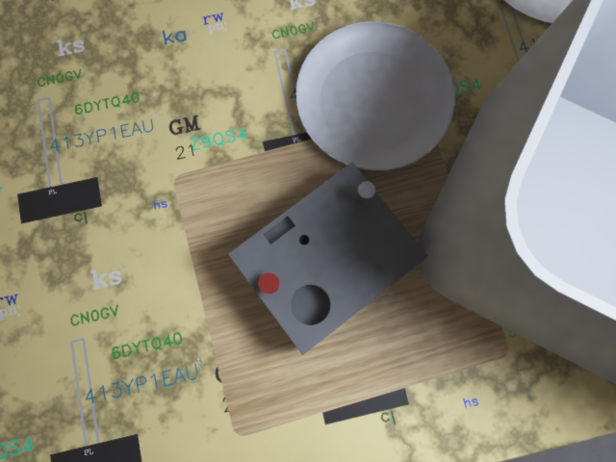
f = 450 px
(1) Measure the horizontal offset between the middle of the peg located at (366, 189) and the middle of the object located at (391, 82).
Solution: Roughly 15.1 centimetres.
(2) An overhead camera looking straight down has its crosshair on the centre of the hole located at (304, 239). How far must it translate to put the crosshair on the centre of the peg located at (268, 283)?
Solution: Roughly 6.2 centimetres.
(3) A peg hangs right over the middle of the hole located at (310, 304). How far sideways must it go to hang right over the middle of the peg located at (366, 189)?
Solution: Roughly 13.3 centimetres.
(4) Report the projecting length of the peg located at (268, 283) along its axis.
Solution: Roughly 1.2 centimetres.
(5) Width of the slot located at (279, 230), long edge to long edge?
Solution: Roughly 1.5 centimetres.
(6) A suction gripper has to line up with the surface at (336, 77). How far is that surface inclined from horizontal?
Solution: Roughly 0 deg.
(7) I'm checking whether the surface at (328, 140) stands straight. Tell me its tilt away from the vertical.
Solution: Roughly 65 deg.
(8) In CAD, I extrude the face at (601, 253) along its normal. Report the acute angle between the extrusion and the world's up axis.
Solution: Roughly 0 deg.
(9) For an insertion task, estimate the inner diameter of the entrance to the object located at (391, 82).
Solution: Roughly 20.1 centimetres.
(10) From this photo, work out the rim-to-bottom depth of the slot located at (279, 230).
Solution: Roughly 1.2 centimetres.
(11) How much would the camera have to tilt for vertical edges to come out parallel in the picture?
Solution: Roughly 81 deg.
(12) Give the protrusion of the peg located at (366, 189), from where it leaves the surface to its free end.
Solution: Roughly 3.7 centimetres.
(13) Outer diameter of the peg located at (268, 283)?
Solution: Roughly 2.3 centimetres.
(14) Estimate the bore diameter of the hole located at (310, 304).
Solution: Roughly 4.4 centimetres.
